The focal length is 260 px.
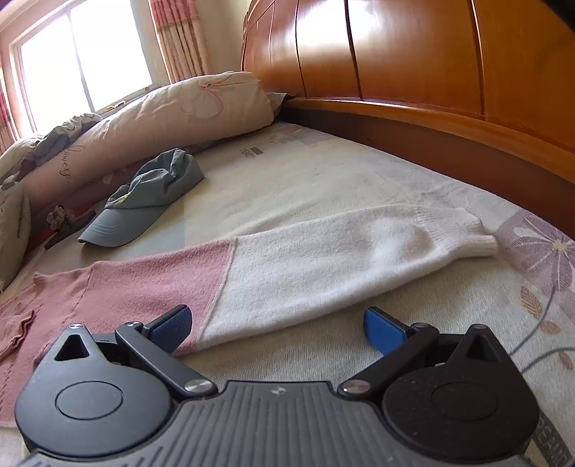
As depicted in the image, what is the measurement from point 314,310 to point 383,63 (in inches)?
14.76

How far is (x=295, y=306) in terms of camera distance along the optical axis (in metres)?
0.16

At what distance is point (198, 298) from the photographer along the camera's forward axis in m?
0.19

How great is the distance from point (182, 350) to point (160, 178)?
319mm

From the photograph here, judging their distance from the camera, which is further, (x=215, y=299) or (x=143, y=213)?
(x=143, y=213)

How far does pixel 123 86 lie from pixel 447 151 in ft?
8.43

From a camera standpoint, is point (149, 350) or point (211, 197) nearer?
point (149, 350)

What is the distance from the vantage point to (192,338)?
157 mm

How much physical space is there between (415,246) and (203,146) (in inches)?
24.53

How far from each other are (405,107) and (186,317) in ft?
1.14

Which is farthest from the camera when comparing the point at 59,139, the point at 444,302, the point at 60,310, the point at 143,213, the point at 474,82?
the point at 59,139

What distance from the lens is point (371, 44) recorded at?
1.019 ft

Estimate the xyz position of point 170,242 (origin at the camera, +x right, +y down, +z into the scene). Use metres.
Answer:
(-0.126, -0.005, 0.297)

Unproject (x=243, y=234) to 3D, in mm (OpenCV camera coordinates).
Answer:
(-34, -13, 263)

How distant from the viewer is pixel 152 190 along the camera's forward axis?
0.38 m

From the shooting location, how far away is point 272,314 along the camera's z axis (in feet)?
0.53

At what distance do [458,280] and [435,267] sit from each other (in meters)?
0.02

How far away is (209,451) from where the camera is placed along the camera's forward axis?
0.04 metres

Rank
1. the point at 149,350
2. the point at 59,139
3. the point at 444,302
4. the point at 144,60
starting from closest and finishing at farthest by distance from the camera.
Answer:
the point at 149,350 < the point at 444,302 < the point at 59,139 < the point at 144,60

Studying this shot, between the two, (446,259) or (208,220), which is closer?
(446,259)

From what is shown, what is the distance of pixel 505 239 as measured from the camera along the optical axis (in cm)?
15.3

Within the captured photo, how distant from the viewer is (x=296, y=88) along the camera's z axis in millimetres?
649

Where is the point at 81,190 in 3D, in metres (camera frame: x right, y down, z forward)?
(-0.536, -0.156, 0.576)
